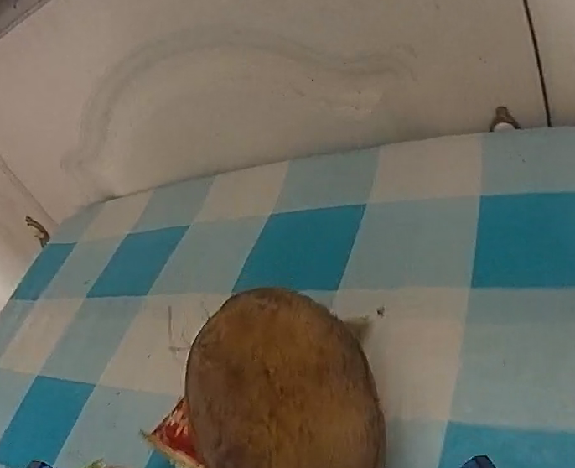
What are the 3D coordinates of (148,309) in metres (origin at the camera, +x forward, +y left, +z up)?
(0.262, 0.073, -0.038)

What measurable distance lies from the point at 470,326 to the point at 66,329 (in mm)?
226

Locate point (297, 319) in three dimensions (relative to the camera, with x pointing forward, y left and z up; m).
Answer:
(0.169, -0.003, -0.028)

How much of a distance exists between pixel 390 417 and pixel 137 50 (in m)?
0.250

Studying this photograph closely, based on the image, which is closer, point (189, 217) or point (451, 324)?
point (451, 324)

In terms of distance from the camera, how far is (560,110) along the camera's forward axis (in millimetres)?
242

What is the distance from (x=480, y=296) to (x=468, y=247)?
1.08 inches

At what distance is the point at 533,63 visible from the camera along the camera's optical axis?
0.230 meters

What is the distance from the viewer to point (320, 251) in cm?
23.9

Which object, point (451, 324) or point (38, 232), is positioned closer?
point (451, 324)

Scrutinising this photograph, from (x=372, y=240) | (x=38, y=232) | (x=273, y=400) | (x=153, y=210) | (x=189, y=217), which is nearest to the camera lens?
(x=273, y=400)

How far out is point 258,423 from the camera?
147 millimetres

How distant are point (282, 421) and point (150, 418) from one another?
8.2cm

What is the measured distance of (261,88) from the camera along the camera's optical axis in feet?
0.957

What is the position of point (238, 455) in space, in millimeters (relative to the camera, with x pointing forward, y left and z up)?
(141, 14, -64)

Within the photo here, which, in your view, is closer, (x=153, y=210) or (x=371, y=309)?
(x=371, y=309)

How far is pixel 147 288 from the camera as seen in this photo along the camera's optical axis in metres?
0.276

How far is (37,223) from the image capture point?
0.449 metres

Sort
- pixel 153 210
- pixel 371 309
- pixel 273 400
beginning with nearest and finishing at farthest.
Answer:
pixel 273 400
pixel 371 309
pixel 153 210

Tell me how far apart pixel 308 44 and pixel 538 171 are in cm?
13.2

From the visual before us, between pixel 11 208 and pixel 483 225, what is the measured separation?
41.6cm

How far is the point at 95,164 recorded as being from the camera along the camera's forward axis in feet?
1.223

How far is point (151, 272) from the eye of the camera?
28.7 centimetres
